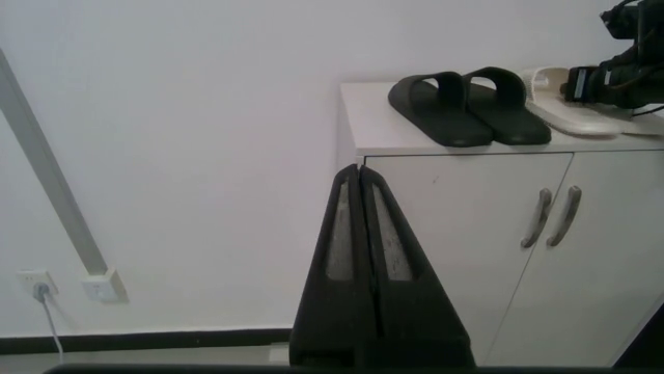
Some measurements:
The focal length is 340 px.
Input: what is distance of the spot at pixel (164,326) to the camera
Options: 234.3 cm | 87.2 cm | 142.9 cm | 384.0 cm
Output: 87.2 cm
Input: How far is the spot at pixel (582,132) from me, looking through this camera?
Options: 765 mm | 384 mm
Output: 384 mm
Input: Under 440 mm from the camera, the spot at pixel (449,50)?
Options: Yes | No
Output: No
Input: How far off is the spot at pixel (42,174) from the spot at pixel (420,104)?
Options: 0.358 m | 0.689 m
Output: 0.689 m
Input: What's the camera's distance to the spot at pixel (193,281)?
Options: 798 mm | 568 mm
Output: 798 mm
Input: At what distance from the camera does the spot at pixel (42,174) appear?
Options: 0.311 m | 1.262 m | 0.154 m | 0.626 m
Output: 0.626 m
